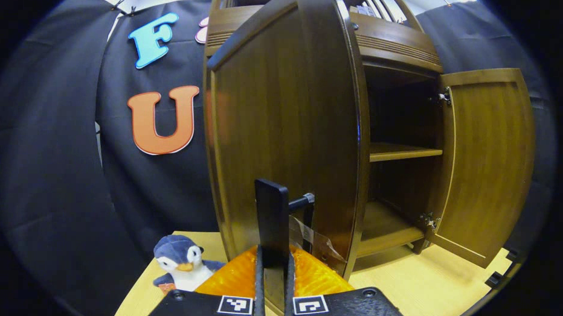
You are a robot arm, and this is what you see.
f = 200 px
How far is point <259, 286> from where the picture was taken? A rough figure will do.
approx. 3 in
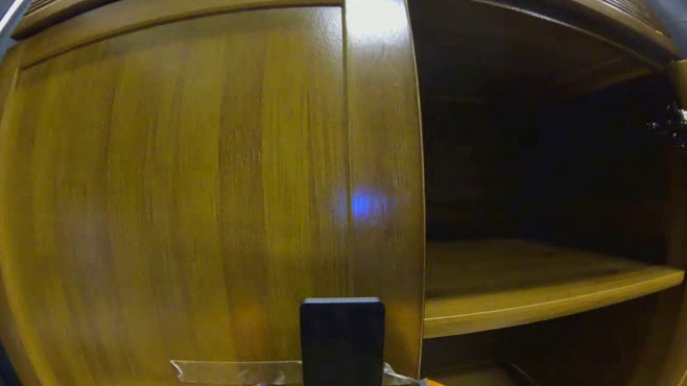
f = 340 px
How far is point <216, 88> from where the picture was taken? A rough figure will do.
approx. 5 in
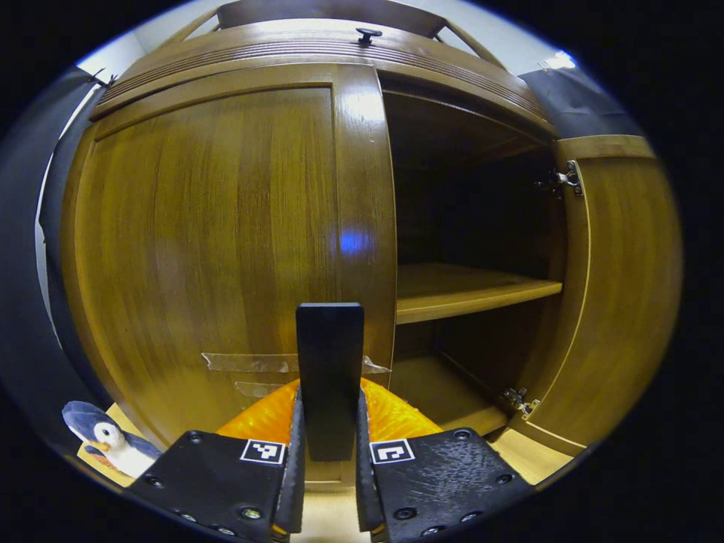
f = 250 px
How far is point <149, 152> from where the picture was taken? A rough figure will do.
approx. 4 in
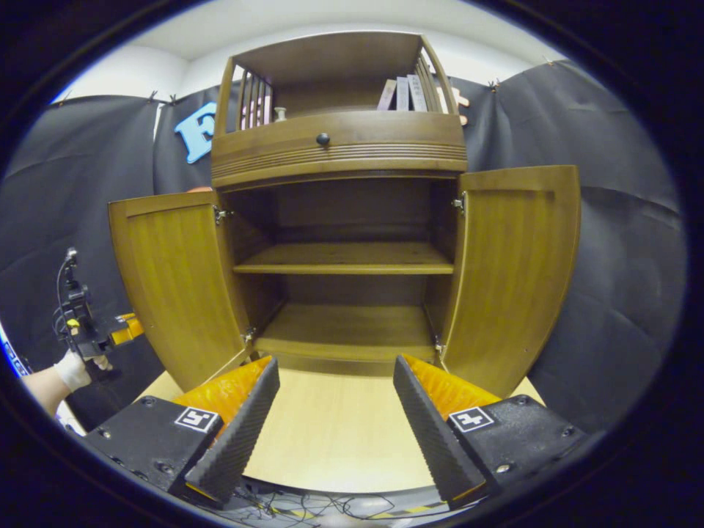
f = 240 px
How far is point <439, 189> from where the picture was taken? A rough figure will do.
approx. 24 in
